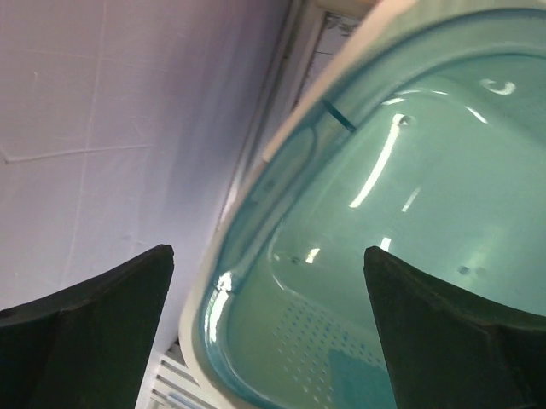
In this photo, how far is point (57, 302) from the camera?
0.272 ft

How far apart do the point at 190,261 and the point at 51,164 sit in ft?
0.840

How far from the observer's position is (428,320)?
0.087 meters

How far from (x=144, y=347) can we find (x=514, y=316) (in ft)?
0.363

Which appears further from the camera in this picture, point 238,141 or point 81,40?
point 238,141

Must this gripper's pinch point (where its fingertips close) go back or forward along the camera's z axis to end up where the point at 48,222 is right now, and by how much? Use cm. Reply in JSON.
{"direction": "forward", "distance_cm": 3.0}

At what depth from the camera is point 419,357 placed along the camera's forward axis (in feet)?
0.306

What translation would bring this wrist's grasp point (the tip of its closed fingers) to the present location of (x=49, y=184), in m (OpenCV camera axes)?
(-0.113, -0.032, 0.021)

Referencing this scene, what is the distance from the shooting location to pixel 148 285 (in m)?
0.120

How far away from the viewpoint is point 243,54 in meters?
0.302

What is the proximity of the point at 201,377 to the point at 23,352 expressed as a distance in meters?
0.157

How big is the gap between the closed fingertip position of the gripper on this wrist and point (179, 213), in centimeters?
19.5

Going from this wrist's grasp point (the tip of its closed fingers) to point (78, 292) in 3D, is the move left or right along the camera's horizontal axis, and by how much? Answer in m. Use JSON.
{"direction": "left", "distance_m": 0.050}

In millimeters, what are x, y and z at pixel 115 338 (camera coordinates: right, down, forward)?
(-46, 37, 94)

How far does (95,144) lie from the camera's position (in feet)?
0.613

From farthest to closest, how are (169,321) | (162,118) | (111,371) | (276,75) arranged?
(169,321), (276,75), (162,118), (111,371)

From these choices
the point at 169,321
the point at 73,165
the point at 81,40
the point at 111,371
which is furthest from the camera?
the point at 169,321

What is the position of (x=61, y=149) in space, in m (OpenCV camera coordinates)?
(-0.109, -0.031, 0.168)

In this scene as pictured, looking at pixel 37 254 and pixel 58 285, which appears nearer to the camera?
pixel 37 254

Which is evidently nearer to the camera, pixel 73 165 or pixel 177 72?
pixel 73 165

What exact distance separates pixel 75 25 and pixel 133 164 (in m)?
0.095

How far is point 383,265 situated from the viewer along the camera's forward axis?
0.124 metres

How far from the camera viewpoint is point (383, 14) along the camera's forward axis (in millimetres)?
151

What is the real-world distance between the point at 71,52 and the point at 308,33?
0.260 m

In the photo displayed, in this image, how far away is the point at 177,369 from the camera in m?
0.483

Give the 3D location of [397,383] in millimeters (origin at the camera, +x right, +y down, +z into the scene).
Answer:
(41, 57, 109)

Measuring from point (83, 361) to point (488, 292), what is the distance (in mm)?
288
